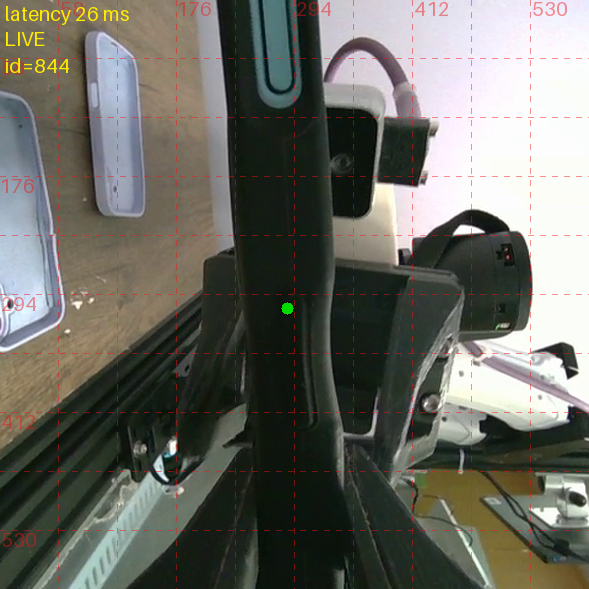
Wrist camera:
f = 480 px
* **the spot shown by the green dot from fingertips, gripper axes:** 2 millimetres to the left; 40 millimetres up; 7 millimetres back.
